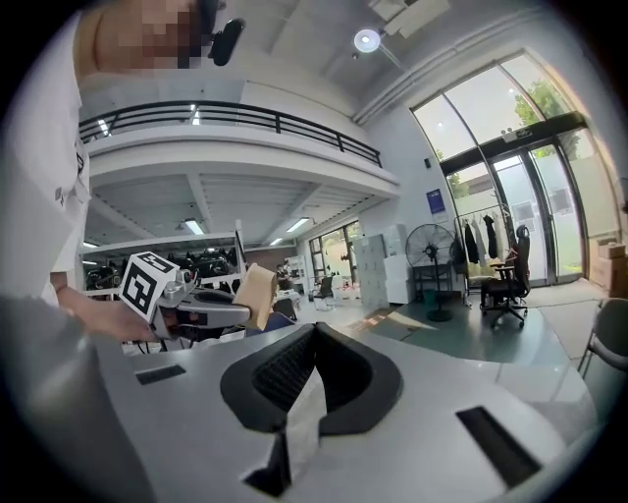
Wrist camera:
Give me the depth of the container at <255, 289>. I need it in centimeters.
Somewhere near 22.3 cm.
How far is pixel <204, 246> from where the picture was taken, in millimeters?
It's about 1622 mm away.
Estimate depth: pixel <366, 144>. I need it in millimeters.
Roughly 3055 mm.
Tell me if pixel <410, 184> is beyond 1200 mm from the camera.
yes
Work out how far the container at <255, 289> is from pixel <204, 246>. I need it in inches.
My estimate is 75.0 in.
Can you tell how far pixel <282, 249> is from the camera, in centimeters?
Looks like 538.4 cm.
